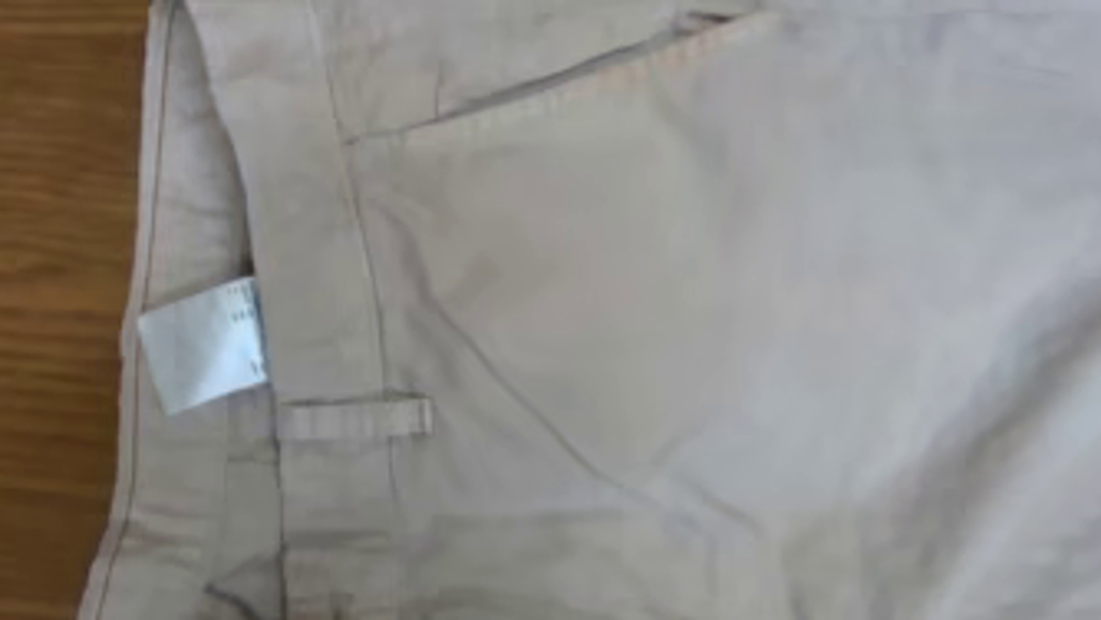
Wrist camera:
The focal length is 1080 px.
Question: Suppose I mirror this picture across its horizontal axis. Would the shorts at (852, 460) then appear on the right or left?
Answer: right

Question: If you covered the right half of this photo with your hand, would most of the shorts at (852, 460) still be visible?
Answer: no

